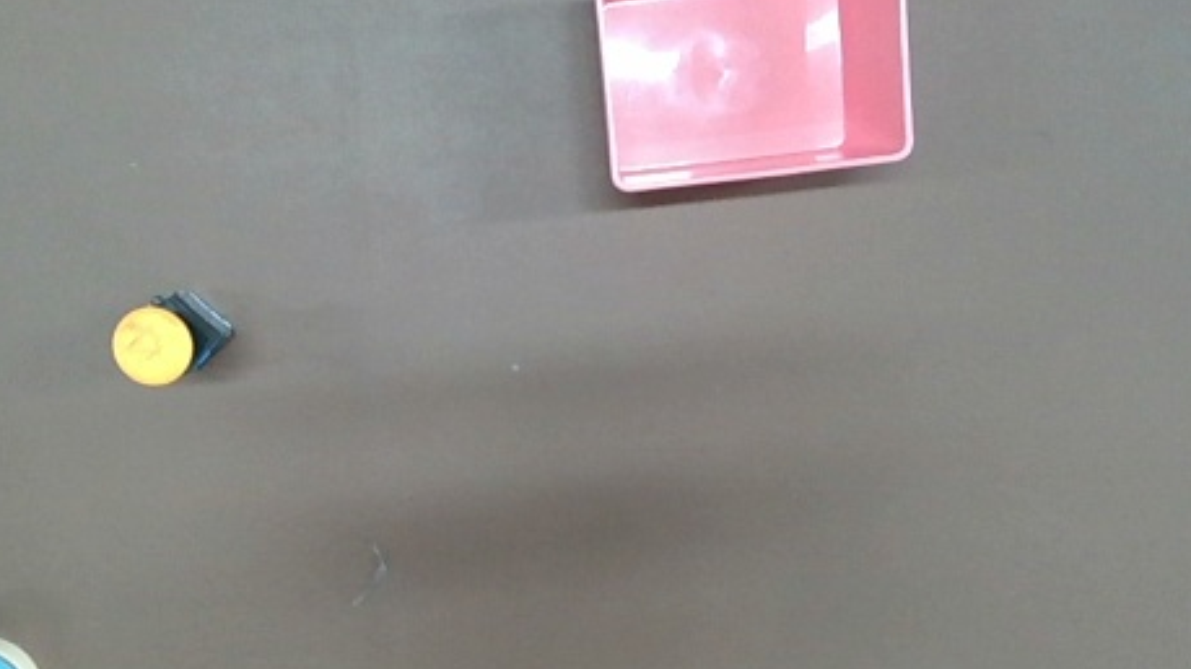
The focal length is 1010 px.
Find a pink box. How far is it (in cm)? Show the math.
Location: (753, 53)
Endpoints: (604, 76), (905, 41)
Span in pixels = sqrt((905 - 604)^2 + (76 - 41)^2) = 303 px
Real span ≈ 14.9 cm
Distance from the camera = focal length * real span / span in pixels = 1010 * 14.9 / 303 = 49.7 cm
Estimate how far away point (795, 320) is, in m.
0.561
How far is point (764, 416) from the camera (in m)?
0.572
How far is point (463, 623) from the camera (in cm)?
59.7
